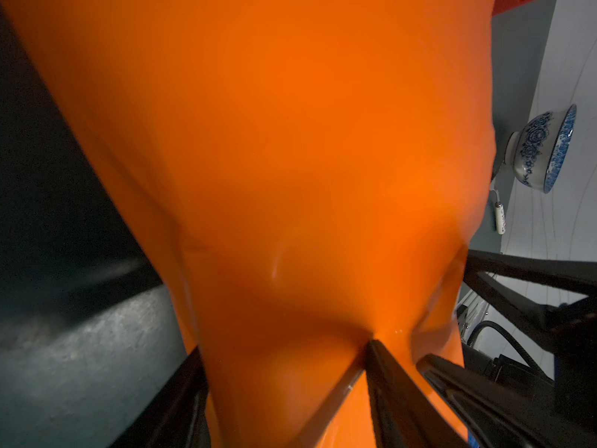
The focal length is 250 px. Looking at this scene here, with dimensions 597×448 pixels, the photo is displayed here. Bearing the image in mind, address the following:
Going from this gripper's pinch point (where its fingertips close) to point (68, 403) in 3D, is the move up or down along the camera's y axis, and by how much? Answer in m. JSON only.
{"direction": "down", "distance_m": 0.021}

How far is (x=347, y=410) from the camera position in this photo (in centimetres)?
9.6

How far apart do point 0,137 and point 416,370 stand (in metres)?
0.183

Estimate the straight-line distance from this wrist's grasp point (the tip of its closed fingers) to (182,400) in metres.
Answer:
0.038

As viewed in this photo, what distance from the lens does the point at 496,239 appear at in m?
0.511

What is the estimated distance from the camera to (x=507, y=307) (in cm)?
15.3

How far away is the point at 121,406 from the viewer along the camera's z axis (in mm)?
116

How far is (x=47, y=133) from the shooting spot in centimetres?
7.7

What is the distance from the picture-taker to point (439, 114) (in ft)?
0.244

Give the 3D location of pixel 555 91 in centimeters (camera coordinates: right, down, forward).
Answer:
(43.6, -21.1, 44.2)

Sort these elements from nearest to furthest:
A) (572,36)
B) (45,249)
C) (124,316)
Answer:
(45,249) < (124,316) < (572,36)

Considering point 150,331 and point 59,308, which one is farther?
point 150,331

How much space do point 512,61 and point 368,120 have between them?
417mm

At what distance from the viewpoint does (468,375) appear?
118 millimetres

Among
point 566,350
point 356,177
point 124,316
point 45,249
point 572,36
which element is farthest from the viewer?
point 572,36

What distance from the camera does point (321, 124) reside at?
55 mm

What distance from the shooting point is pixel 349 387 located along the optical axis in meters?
0.093

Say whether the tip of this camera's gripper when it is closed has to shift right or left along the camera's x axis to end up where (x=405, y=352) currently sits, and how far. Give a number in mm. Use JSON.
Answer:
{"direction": "right", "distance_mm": 54}

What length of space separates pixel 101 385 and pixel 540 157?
51.1 centimetres

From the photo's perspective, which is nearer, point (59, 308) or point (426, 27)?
point (426, 27)

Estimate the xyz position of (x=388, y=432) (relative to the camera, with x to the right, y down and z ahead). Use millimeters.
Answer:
(25, 56, 75)

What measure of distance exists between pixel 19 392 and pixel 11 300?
0.115ft

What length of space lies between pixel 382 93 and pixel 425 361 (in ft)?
0.388

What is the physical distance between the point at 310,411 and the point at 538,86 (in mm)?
608

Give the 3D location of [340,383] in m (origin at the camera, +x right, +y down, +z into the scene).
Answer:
(0.014, 0.051, 0.088)

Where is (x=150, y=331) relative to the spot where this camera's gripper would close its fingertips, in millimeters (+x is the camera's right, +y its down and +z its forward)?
(-64, -1, 20)

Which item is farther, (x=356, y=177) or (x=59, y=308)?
(x=59, y=308)
